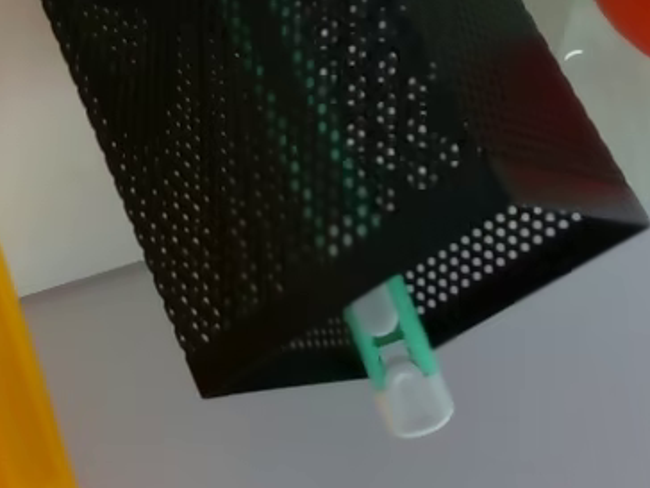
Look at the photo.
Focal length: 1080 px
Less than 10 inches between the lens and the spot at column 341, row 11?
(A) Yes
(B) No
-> (A)
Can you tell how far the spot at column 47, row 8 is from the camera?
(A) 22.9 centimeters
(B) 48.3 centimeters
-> (A)
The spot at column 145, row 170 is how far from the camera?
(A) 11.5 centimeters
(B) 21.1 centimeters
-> (B)
